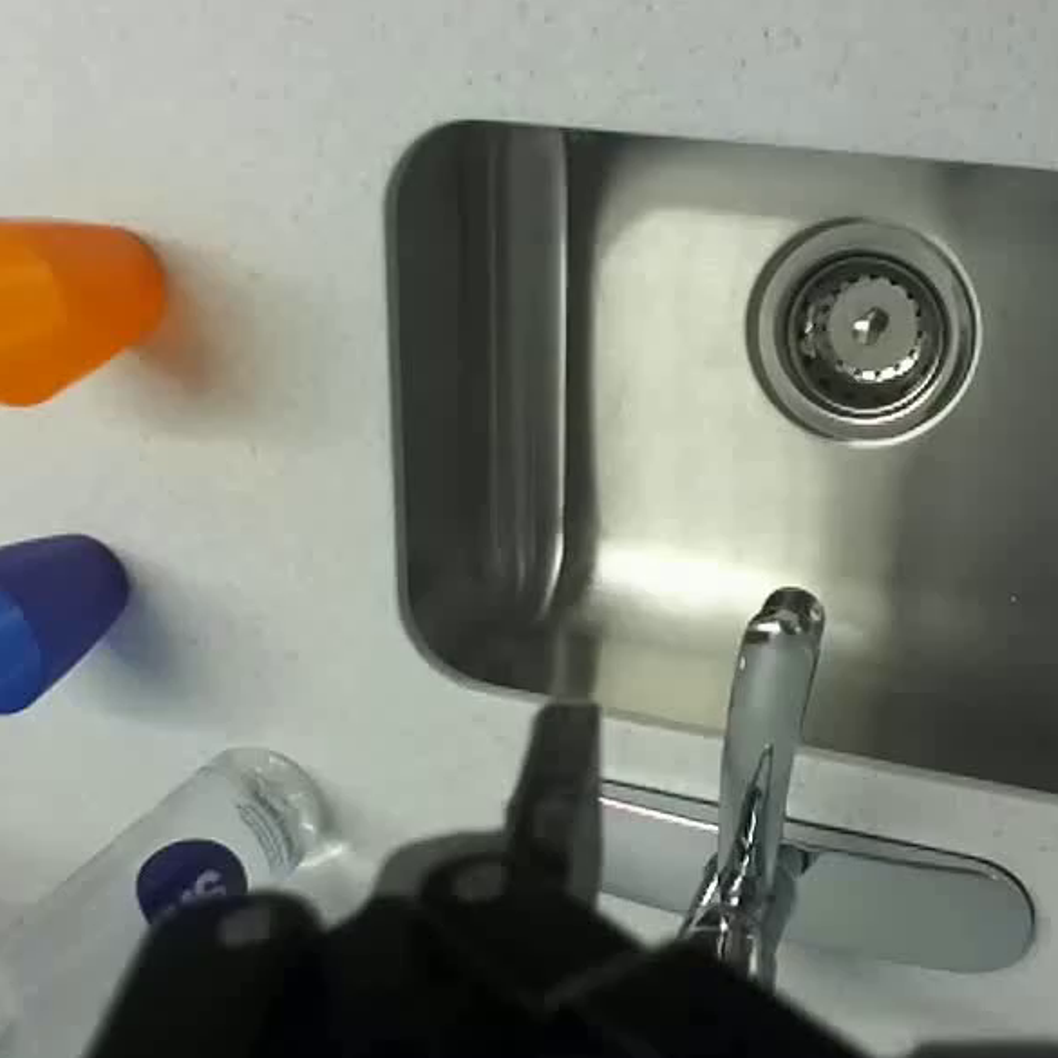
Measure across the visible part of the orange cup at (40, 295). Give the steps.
Real span ≈ 7.5 cm
Edges: (40, 221), (40, 402)
Apparent span = 402 - 221 = 181 px
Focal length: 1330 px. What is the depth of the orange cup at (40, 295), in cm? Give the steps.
Depth = focal length · real span / apparent span = 1330 · 7.5 / 181 = 55.1 cm
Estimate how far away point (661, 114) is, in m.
0.52
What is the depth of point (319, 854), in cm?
71.2
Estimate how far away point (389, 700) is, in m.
0.67
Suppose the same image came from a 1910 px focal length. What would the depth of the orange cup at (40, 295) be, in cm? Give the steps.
Depth = focal length · real span / apparent span = 1910 · 7.5 / 181 = 79.1 cm
